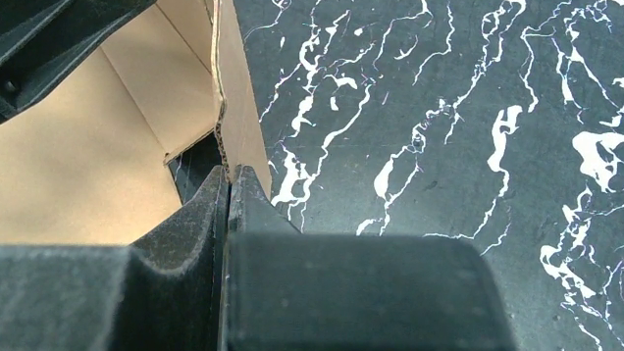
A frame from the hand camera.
### How much do the fingers need to go left or right to get in line with the cardboard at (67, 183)?
12.4 cm left.

### Along the tool's pointing axis, how far past the tip is the cardboard?
8.0 cm.

